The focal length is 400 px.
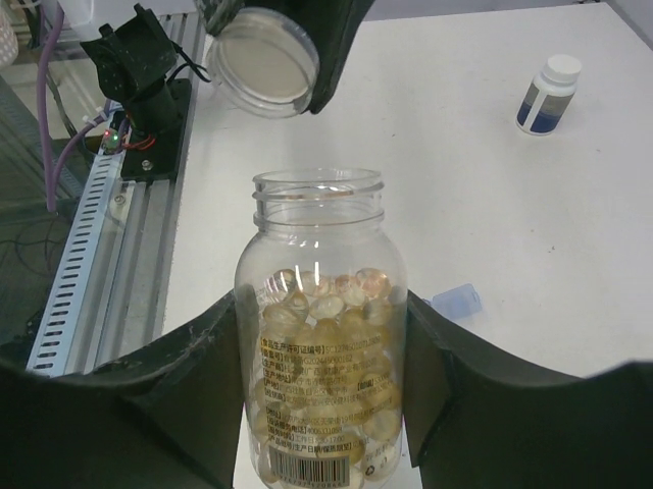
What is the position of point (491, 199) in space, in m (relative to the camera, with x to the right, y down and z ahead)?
(0.189, -0.056, 0.459)

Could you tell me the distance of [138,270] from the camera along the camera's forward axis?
1.404ft

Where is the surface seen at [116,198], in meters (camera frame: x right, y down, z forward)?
(-0.260, -0.061, 0.485)

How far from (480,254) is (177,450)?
15.58 inches

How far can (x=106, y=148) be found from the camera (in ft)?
1.75

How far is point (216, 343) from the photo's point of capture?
97mm

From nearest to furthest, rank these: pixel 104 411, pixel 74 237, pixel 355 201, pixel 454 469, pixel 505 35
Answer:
1. pixel 104 411
2. pixel 454 469
3. pixel 355 201
4. pixel 74 237
5. pixel 505 35

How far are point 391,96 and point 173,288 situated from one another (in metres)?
0.40

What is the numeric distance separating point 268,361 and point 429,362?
0.131ft

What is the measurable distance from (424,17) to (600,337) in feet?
1.93

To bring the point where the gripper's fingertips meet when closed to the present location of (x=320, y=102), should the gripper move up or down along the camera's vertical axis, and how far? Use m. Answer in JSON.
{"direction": "up", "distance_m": 0.076}

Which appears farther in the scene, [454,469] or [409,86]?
[409,86]

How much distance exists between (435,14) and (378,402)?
0.80 m

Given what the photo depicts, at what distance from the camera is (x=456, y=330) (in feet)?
0.33

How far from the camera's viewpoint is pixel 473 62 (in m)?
0.61

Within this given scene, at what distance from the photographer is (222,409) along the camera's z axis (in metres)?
0.10

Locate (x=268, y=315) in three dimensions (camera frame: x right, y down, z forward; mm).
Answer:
(-15, 17, 100)

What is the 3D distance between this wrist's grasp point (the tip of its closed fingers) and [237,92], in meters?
0.09

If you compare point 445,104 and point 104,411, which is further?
point 445,104

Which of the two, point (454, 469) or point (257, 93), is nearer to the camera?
point (454, 469)

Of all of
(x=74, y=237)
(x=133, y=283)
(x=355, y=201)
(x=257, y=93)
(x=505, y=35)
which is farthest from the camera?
(x=505, y=35)

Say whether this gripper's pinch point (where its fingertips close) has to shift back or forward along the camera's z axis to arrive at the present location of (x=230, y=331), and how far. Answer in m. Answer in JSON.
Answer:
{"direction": "back", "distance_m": 0.039}

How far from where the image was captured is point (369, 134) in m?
0.53

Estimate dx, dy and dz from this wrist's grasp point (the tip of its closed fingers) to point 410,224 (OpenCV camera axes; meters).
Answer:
(0.094, -0.043, 0.295)

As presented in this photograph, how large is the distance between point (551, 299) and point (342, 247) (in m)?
0.36

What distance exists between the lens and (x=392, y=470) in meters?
0.12

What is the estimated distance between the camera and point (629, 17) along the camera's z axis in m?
0.68
